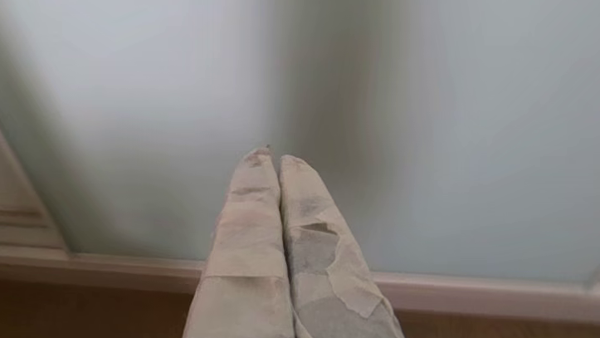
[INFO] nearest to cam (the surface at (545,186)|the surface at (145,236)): The surface at (545,186)
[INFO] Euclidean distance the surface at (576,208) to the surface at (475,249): 14.2 cm
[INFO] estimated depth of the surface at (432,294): 89.6 cm
